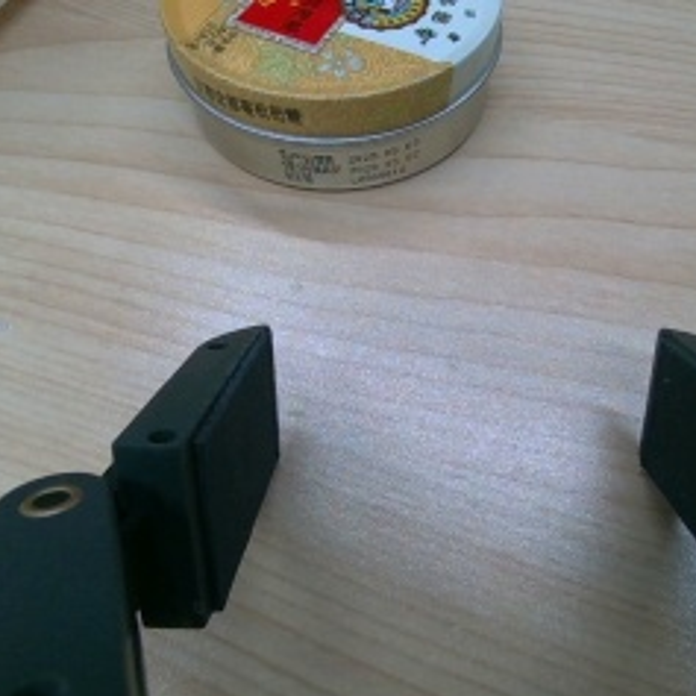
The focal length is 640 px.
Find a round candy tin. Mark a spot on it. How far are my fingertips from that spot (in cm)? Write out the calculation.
Where the fingertips would meet: pixel (460, 389), depth ≈ 11.2 cm
Round candy tin: pixel (336, 83), depth ≈ 11.7 cm
Ahead = object depth - fingertip depth = 11.7 - 11.2 = 0.5 cm
Right of the fingertips ≈ -2.2 cm
Down from the fingertips ≈ -5.6 cm
Distance = √(ahead² + right² + down²) = √(0.5² + (-2.2)² + (-5.6)²) = 6.0 cm
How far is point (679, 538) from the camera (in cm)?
10.0
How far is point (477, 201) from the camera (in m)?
0.134
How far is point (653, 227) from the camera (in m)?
0.131
